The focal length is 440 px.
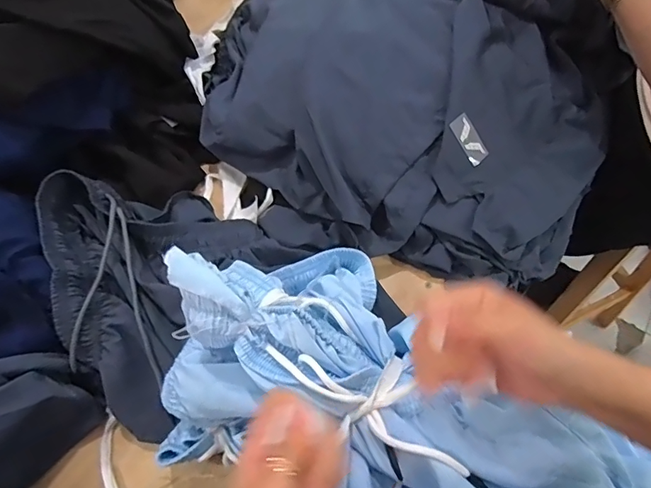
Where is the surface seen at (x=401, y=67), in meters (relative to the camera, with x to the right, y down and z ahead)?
(0.086, -0.199, 0.487)

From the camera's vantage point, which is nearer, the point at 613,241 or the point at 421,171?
the point at 421,171

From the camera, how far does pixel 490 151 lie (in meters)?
0.486

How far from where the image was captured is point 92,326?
457mm

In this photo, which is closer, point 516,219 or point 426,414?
point 426,414

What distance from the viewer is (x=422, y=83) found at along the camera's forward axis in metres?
0.488

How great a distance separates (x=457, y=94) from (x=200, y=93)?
1.094 feet

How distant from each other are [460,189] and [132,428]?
412 mm

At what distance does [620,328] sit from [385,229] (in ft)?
3.617

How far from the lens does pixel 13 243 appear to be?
45.8 centimetres

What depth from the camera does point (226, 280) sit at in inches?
13.50

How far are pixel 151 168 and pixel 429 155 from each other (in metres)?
0.338

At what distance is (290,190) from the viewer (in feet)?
1.753

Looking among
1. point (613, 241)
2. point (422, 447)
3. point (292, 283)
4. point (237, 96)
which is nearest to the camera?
point (422, 447)

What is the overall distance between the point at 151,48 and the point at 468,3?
0.389m

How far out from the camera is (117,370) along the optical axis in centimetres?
45.0

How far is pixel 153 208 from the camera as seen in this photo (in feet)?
1.814

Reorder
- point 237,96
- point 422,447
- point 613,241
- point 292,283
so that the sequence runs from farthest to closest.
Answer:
point 613,241 → point 237,96 → point 292,283 → point 422,447

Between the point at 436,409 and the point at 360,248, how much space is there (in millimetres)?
206

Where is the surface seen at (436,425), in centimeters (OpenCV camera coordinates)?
(8.1, 13.1, 31.8)

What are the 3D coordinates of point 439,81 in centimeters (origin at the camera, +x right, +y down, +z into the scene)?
(13.1, -18.5, 49.1)

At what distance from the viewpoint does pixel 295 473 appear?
256 mm
